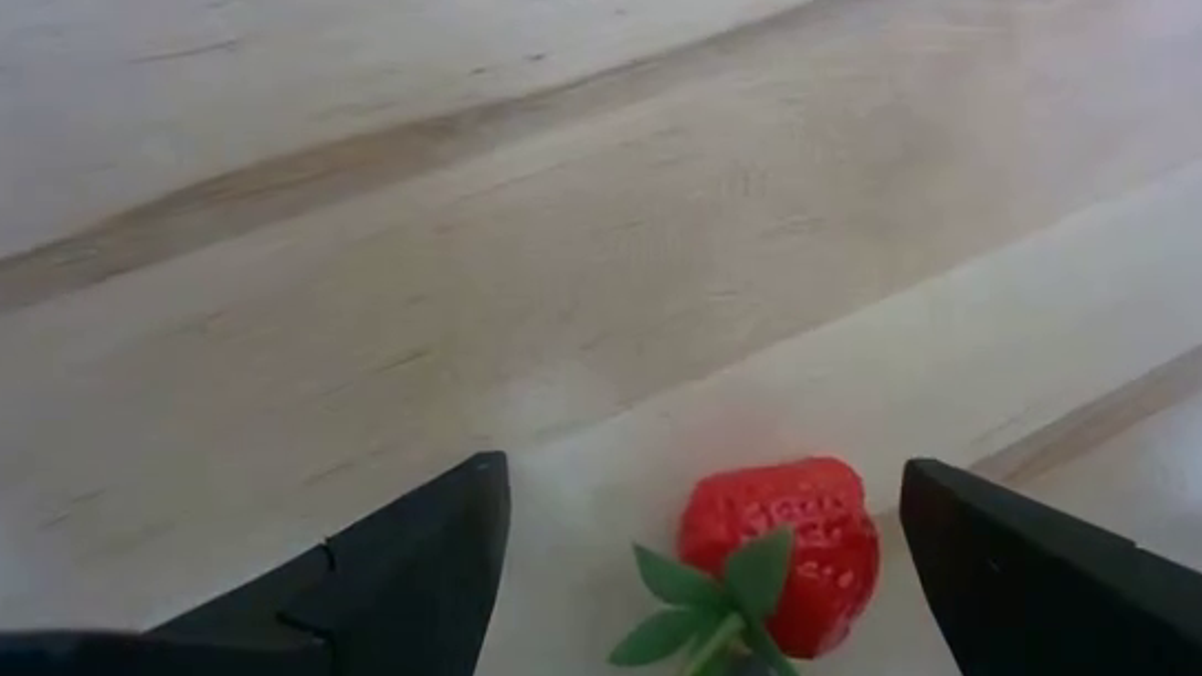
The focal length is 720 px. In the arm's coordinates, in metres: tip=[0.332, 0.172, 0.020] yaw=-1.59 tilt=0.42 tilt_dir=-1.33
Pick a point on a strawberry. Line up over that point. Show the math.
Strawberry: pixel (781, 551)
Going straight down, the gripper lands at: (708, 485)
Gap right in the picture ≈ 0.005 m
Gap up in the picture ≈ -0.006 m
Picture right, in the arm's axes = (cos(yaw), sin(yaw)) = (cos(-1.59), sin(-1.59)) = (-0.019, -1.000)
Picture up, in the arm's axes = (-sin(yaw), cos(yaw)) = (1.000, -0.019)
Move = gap right * picture right + gap up * picture up = 0.005 * (-0.019, -1.000) + (-0.006) * (1.000, -0.019) = (-0.006, -0.005) m
Goal = tip + move = (0.332, 0.172) + (-0.006, -0.005) = (0.326, 0.167) m
Length of the move = sqrt((-0.006)^2 + (-0.005)^2) = 0.008 m
Lined up already (within 0.02 m)? 0.008 < 0.02, so yes
